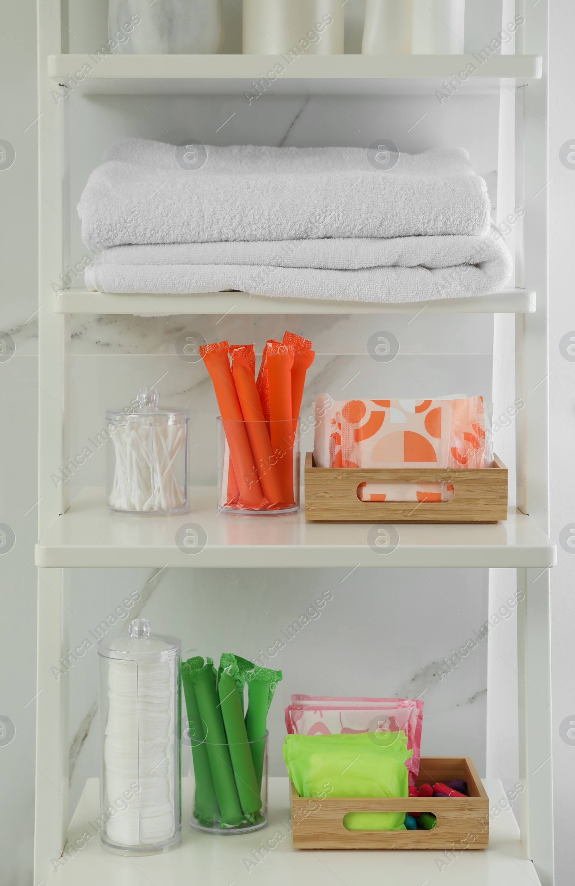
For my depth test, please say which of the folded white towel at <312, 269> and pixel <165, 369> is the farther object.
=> pixel <165, 369>
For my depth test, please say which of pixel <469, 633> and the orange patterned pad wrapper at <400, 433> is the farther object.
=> pixel <469, 633>
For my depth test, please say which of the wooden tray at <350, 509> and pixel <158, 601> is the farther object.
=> pixel <158, 601>
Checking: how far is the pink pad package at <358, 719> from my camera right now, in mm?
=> 1048 mm
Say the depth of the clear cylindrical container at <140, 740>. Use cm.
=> 98.8 cm
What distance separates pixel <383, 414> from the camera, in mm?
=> 1000 mm
